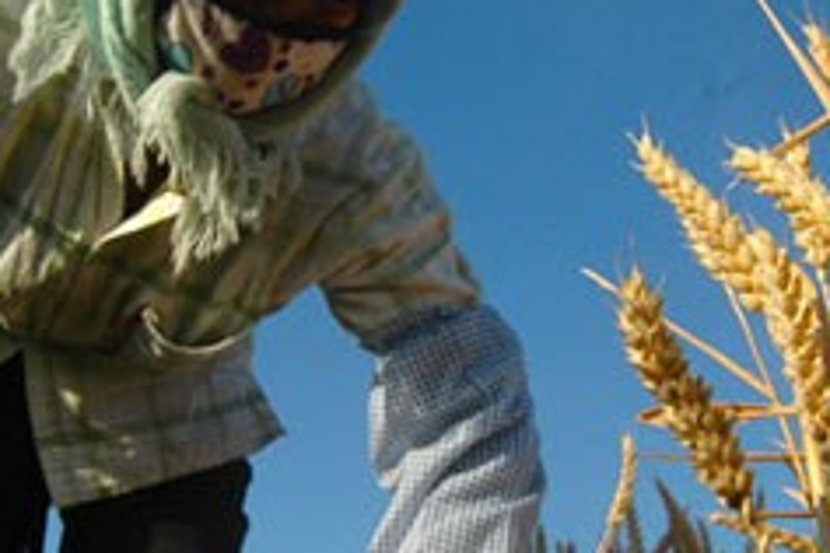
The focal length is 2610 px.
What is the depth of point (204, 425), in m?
2.400
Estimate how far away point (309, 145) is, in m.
2.352
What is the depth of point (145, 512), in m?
2.370
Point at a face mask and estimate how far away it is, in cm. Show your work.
Position in the image: (243, 54)
Opposite edges: (159, 29), (320, 78)
Apparent size = √((320 − 159)² + (78 − 29)²) = 168 px
True size ≈ 14.4 cm
Distance = focal length × true size / apparent size = 2610 × 14.4 / 168 = 223.7 cm
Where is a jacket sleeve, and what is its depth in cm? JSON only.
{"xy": [436, 418], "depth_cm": 230.1}
